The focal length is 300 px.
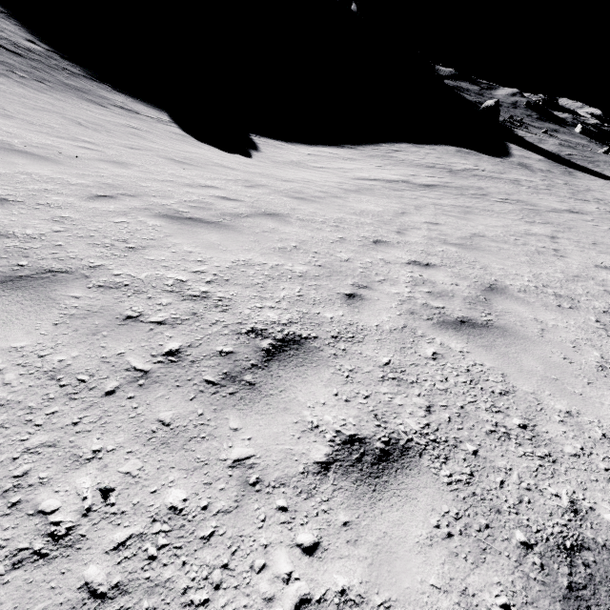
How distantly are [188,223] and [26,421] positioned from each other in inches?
137

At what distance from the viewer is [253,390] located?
2111mm

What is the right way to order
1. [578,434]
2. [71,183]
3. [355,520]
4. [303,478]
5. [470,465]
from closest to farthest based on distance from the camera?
[355,520]
[303,478]
[470,465]
[578,434]
[71,183]

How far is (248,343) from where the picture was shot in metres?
2.48

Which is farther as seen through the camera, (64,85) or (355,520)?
(64,85)

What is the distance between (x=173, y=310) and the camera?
2596 millimetres

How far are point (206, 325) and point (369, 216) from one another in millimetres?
6454

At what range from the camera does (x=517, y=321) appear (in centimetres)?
397

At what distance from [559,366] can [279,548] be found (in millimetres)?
3412

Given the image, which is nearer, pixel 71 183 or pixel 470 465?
pixel 470 465

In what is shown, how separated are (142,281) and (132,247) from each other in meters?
0.83

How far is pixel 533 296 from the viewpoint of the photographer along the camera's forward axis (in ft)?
16.1

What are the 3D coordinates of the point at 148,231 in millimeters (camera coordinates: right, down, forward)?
(-2032, -957, 3953)

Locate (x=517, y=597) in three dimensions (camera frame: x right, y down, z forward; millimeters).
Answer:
(995, 1370, 1431)

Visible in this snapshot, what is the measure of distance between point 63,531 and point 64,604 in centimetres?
25

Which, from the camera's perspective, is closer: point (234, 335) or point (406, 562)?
point (406, 562)

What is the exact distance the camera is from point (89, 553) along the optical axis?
123cm

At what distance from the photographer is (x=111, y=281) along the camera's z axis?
2.75 metres

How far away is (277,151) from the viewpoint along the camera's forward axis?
19484mm

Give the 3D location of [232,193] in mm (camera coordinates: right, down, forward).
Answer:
(-1688, -2593, 7062)

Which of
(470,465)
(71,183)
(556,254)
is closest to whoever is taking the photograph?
(470,465)

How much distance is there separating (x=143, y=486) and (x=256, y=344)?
1.23m

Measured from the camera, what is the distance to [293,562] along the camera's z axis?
4.47ft
